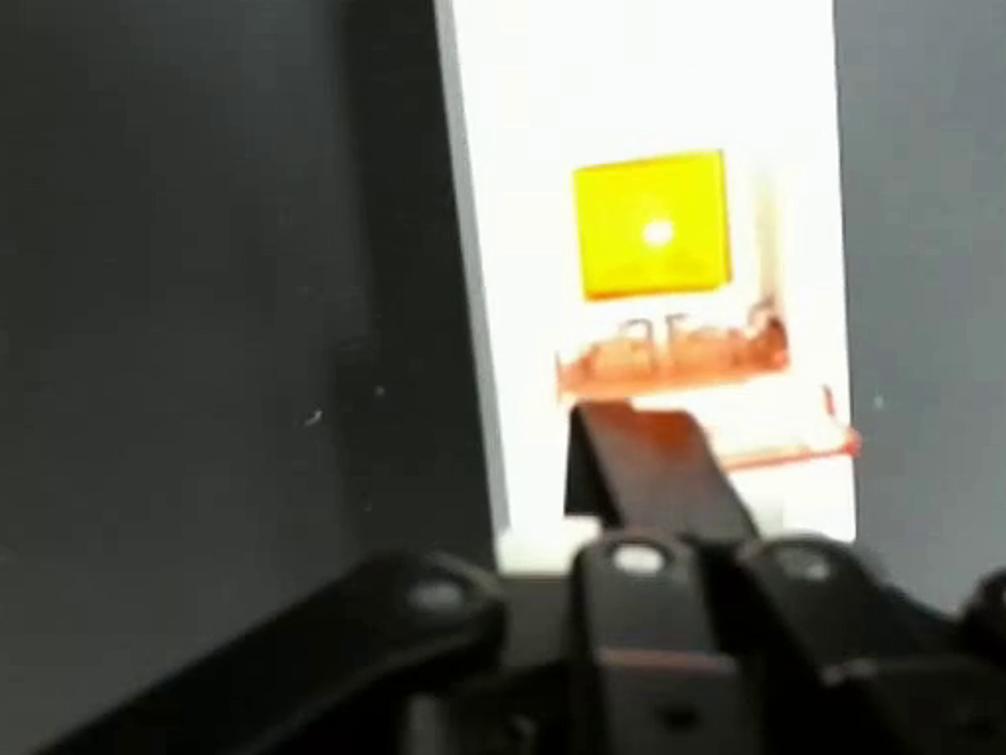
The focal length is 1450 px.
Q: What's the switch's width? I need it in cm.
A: 2.0 cm.
